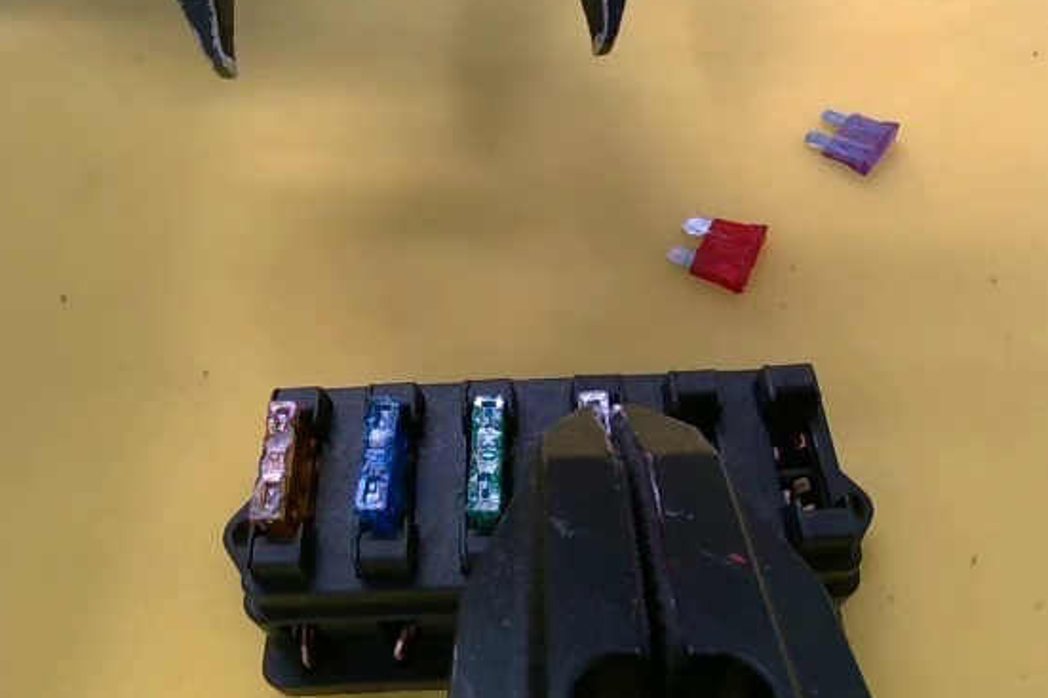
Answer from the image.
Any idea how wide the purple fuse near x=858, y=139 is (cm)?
Something like 1.7cm.
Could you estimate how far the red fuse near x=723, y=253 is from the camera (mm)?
158mm.
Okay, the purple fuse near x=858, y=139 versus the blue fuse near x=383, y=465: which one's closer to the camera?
Pretty sure it's the blue fuse.
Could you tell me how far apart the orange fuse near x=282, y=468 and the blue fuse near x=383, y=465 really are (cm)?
Around 1.5cm.
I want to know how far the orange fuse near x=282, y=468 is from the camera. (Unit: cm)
The depth is 10.9cm.
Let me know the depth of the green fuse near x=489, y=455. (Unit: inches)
It's 4.4in away.
